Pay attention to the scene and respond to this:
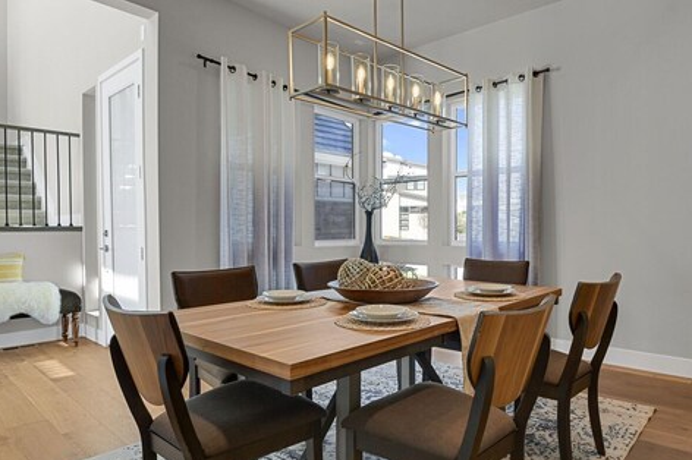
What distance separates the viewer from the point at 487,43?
431 cm

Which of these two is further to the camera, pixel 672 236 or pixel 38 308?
pixel 38 308

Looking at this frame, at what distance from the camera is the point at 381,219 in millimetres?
5419

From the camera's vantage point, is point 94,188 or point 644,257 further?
point 94,188

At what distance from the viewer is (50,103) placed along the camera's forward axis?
6.22m

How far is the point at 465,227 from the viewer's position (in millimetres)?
4563

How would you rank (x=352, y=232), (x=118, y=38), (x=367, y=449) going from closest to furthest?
(x=367, y=449)
(x=118, y=38)
(x=352, y=232)

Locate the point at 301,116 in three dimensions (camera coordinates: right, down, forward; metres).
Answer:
(-0.42, -1.10, 4.80)

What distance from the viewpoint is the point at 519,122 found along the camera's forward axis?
13.0ft

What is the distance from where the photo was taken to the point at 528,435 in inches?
93.9

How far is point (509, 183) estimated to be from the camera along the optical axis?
156 inches

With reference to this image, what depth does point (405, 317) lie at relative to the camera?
1713 millimetres

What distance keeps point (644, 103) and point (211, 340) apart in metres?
3.44

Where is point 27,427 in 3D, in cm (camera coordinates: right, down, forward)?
(-171, 107, 276)

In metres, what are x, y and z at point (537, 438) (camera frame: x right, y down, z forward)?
(0.97, 1.06, 2.34)

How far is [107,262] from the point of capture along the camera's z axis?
182 inches

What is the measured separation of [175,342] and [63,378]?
2.83 metres

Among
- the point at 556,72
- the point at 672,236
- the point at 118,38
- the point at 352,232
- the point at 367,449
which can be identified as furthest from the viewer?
the point at 352,232

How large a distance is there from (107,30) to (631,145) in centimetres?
465

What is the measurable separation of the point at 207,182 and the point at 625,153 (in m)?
3.24

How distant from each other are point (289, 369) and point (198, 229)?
2877 mm

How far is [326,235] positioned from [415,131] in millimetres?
1461

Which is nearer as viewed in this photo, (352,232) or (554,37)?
(554,37)
